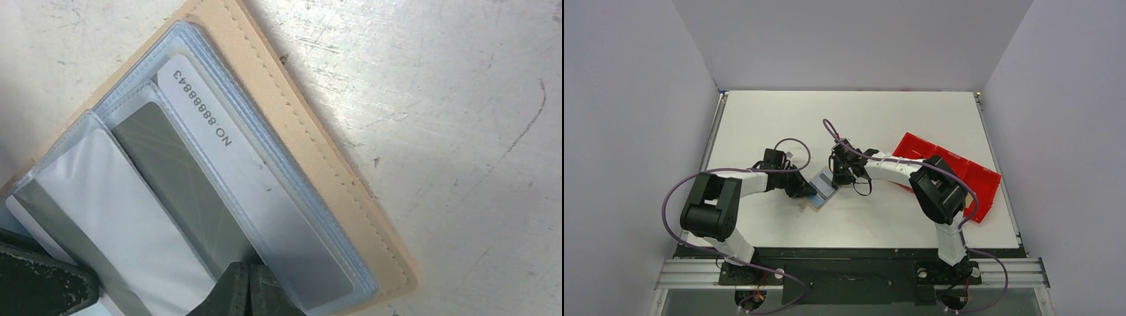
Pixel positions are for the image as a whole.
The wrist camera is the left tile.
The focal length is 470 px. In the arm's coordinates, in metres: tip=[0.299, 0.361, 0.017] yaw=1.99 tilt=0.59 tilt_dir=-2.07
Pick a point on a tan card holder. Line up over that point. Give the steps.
Tan card holder: at (323, 162)
Going straight down, the gripper lands at: (262, 257)
Gap right in the picture ≈ 0.021 m
Gap up in the picture ≈ 0.037 m
Picture right, in the arm's axes = (cos(yaw), sin(yaw)) = (cos(1.99), sin(1.99)) = (-0.407, 0.913)
Picture up, in the arm's axes = (-sin(yaw), cos(yaw)) = (-0.913, -0.407)
Move = gap right * picture right + gap up * picture up = 0.021 * (-0.407, 0.913) + 0.037 * (-0.913, -0.407) = (-0.042, 0.004) m
New position = tip + move = (0.299, 0.361) + (-0.042, 0.004) = (0.257, 0.365) m
Length of the move = sqrt((-0.042)^2 + 0.004^2) = 0.042 m
Lined up already (within 0.02 m)? 0.042 >= 0.02, so no
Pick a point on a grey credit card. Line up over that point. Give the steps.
Grey credit card: at (236, 162)
Going straight down, the gripper lands at: (262, 257)
Gap right in the picture ≈ -0.005 m
Gap up in the picture ≈ 0.035 m
Picture right, in the arm's axes = (cos(yaw), sin(yaw)) = (cos(1.99), sin(1.99)) = (-0.407, 0.913)
Picture up, in the arm's axes = (-sin(yaw), cos(yaw)) = (-0.913, -0.407)
Move = gap right * picture right + gap up * picture up = -0.005 * (-0.407, 0.913) + 0.035 * (-0.913, -0.407) = (-0.030, -0.019) m
New position = tip + move = (0.299, 0.361) + (-0.030, -0.019) = (0.269, 0.342) m
Length of the move = sqrt((-0.030)^2 + (-0.019)^2) = 0.036 m
Lined up already (within 0.02 m)? 0.036 >= 0.02, so no
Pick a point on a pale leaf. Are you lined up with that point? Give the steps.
Pale leaf: at (117, 216)
Going straight down, the gripper lands at: (262, 257)
Gap right in the picture ≈ -0.050 m
Gap up in the picture ≈ 0.011 m
Picture right, in the arm's axes = (cos(yaw), sin(yaw)) = (cos(1.99), sin(1.99)) = (-0.407, 0.913)
Picture up, in the arm's axes = (-sin(yaw), cos(yaw)) = (-0.913, -0.407)
Move = gap right * picture right + gap up * picture up = -0.050 * (-0.407, 0.913) + 0.011 * (-0.913, -0.407) = (0.010, -0.050) m
New position = tip + move = (0.299, 0.361) + (0.010, -0.050) = (0.309, 0.311) m
Length of the move = sqrt(0.010^2 + (-0.050)^2) = 0.051 m
Lined up (within 0.02 m)? 0.051 >= 0.02, so no
